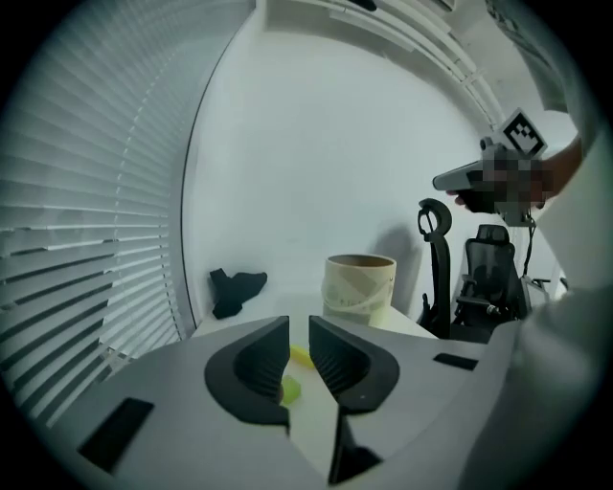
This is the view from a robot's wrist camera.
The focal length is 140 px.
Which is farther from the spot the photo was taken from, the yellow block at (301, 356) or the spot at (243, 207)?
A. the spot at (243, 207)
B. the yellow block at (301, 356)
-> A
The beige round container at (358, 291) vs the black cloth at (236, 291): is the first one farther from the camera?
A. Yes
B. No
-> B
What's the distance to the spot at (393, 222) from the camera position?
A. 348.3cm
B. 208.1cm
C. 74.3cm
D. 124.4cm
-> C
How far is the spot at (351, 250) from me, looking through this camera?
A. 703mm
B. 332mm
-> A
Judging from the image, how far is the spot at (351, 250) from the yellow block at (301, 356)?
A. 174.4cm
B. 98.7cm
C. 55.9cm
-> C
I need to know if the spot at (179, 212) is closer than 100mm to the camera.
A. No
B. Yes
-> A
